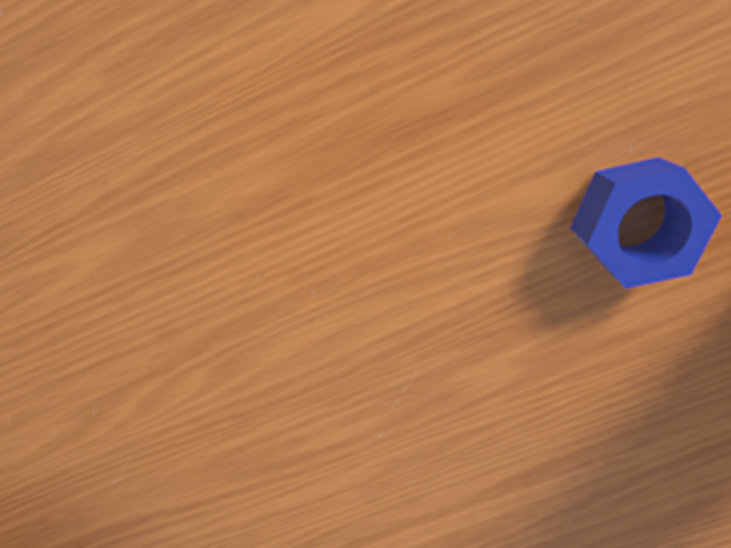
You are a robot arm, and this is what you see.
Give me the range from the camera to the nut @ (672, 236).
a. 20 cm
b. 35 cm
a
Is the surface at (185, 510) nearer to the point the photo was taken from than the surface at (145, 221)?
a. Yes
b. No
b
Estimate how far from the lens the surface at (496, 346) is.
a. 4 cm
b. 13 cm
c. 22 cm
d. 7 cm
c
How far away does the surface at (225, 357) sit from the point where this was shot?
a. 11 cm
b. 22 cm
b
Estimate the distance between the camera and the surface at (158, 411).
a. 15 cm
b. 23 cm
b
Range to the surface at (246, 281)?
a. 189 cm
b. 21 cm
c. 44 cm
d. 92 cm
b
